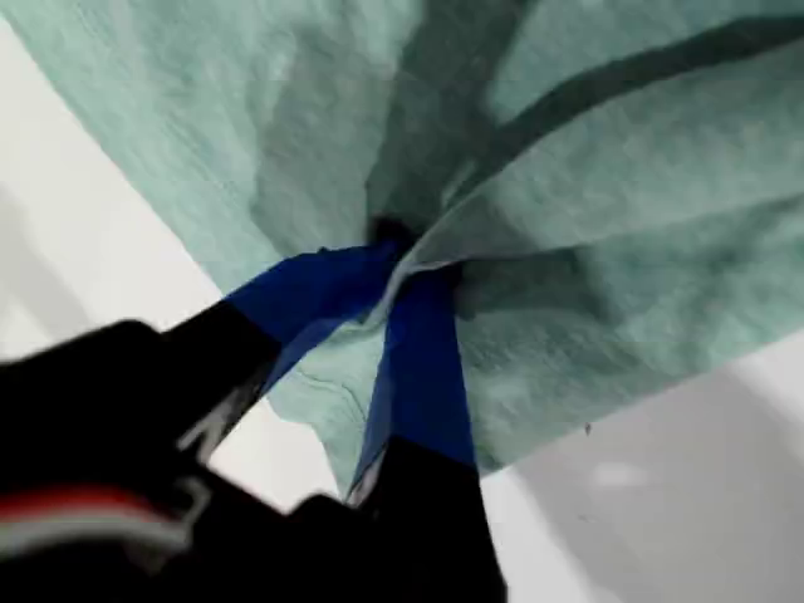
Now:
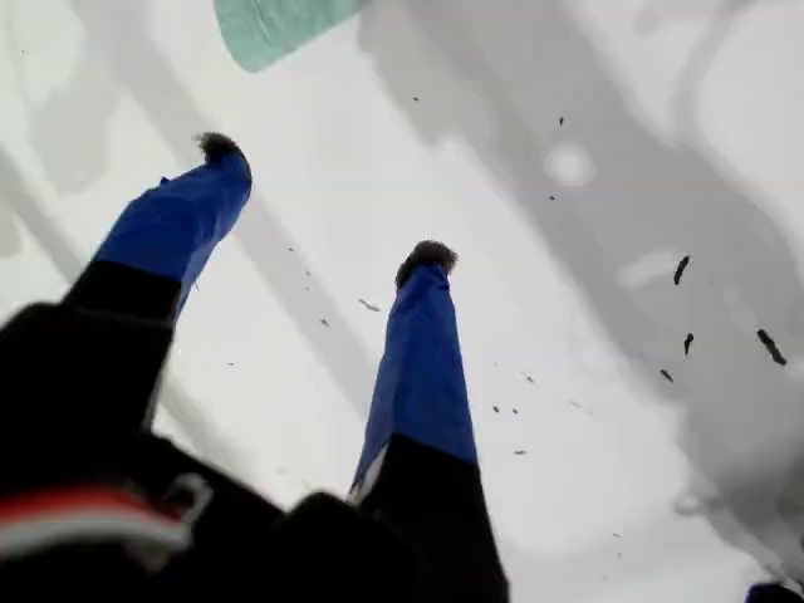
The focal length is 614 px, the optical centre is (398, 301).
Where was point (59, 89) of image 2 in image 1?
out of view
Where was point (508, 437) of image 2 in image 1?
out of view
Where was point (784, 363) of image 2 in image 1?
out of view
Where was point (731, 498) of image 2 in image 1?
out of view
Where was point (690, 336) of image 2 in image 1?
out of view
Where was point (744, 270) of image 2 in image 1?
out of view
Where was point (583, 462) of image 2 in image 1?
out of view
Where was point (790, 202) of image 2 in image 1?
out of view
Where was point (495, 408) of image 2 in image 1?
out of view
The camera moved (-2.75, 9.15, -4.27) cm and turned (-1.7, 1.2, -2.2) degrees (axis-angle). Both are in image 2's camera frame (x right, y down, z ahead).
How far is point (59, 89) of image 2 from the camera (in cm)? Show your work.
In image 1: out of view, so can't triangulate
Depth ≈ 30.4 cm
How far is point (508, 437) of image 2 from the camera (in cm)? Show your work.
In image 1: out of view, so can't triangulate
Depth ≈ 28.8 cm
